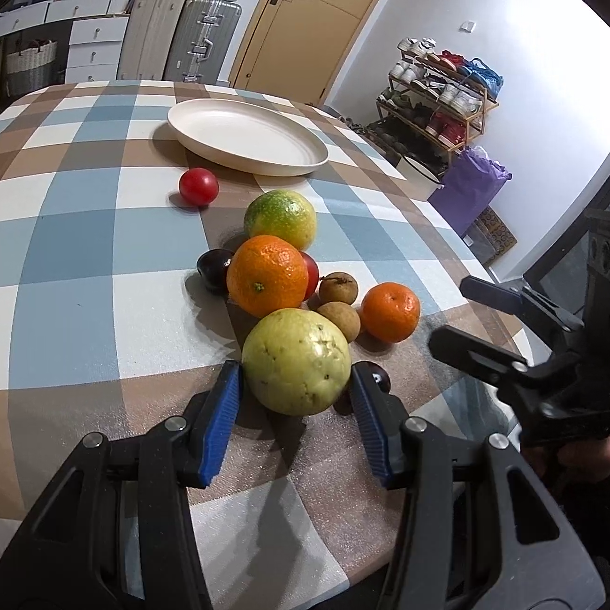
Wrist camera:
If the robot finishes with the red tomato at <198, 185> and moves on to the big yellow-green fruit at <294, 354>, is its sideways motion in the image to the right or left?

right

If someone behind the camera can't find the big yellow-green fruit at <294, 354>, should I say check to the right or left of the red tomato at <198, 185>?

right

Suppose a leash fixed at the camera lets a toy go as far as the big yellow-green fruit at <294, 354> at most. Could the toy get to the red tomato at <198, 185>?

no

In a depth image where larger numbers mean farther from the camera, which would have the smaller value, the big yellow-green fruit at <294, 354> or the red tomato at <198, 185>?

the big yellow-green fruit

